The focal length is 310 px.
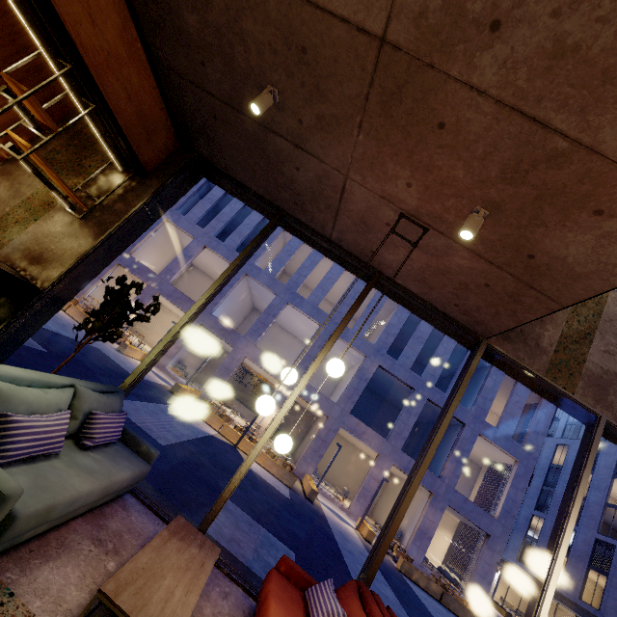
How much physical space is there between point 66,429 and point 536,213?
460 centimetres

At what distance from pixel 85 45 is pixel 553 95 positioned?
4911mm

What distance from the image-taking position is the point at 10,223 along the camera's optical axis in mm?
4957

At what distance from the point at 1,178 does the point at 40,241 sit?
1.51 m

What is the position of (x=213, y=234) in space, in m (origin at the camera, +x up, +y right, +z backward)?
(5.83, -7.51, -24.41)

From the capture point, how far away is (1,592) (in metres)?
1.90

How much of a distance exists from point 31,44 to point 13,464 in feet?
20.4

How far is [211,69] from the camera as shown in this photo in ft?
12.7

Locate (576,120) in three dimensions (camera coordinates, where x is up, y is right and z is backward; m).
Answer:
(1.34, 1.92, -2.20)

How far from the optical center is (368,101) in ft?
9.82

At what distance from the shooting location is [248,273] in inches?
926

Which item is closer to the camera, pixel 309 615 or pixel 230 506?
pixel 309 615

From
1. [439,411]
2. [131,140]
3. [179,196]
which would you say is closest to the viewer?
[131,140]

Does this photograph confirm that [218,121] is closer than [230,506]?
Yes

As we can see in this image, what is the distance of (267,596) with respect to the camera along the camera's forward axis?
2969mm

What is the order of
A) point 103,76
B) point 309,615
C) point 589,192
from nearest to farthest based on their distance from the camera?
point 589,192 < point 309,615 < point 103,76

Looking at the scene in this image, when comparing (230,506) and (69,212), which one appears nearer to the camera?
(69,212)

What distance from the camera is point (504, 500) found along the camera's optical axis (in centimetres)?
1964

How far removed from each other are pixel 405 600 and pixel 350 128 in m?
13.4

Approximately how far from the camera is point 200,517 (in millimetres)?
5562

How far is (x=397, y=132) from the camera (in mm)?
3064

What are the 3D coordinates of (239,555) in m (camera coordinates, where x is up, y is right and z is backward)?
(-4.22, -1.18, -5.27)

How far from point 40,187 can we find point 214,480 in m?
7.29
